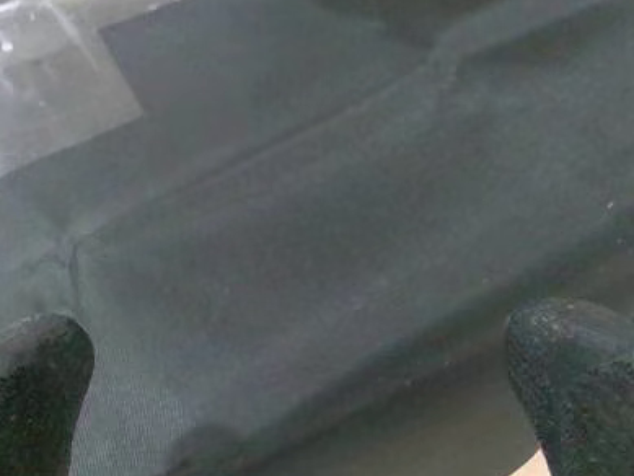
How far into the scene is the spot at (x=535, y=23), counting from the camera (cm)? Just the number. 20.7
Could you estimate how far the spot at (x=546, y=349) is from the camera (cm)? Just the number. 8.9
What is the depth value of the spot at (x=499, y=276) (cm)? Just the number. 15.9
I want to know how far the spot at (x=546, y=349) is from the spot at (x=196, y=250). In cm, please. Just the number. 9.5
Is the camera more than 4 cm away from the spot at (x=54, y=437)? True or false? True.
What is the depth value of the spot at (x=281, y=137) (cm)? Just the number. 18.1
